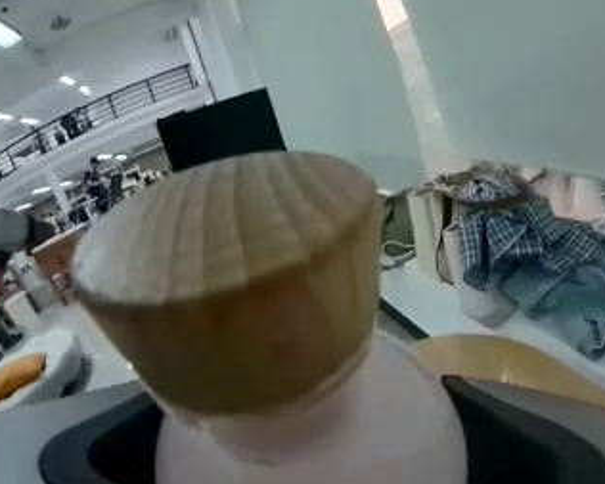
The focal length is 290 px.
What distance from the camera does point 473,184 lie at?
0.555m

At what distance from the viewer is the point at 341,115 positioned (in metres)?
1.342

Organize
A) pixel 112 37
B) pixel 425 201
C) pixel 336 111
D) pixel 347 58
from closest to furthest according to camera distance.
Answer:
pixel 425 201, pixel 347 58, pixel 336 111, pixel 112 37

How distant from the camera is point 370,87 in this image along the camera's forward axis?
1.045 m

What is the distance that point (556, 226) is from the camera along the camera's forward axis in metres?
0.417

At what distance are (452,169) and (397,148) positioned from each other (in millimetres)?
277

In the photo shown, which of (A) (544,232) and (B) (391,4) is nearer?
(A) (544,232)

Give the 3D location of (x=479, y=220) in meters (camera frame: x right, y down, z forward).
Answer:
(0.324, -0.038, 0.477)

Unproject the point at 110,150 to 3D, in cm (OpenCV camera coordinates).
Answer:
(-492.9, -233.3, 647.9)

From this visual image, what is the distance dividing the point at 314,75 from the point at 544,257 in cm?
136.9

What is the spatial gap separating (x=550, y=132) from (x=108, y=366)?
2382 millimetres

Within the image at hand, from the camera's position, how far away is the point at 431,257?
72.7 cm

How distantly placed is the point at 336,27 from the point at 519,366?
129.9cm

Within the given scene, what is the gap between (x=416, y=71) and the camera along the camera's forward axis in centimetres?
80.0

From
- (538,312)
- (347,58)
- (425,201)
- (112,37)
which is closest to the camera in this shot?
(538,312)

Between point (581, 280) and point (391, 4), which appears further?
point (391, 4)

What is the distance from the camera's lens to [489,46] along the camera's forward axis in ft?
1.757

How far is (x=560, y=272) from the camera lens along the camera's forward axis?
1.375 feet

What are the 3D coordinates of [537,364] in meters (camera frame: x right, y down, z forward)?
(0.377, 0.200, 0.367)

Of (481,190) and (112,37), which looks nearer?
(481,190)

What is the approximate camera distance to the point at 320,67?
130.4 cm

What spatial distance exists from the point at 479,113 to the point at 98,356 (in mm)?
2497

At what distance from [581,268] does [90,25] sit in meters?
4.402
